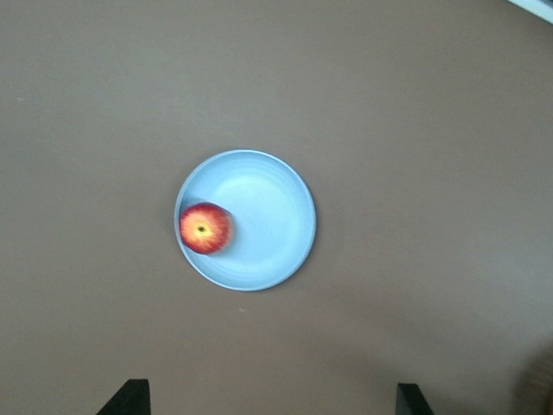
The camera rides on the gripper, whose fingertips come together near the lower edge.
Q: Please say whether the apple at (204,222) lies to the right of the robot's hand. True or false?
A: False
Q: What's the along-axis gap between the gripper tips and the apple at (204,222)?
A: Along the tool axis, the apple at (204,222) sits beyond the tool tip by 40 centimeters.
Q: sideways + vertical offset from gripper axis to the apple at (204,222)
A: The sideways and vertical offset from the gripper's axis to the apple at (204,222) is 12 centimeters to the left and 6 centimeters up.
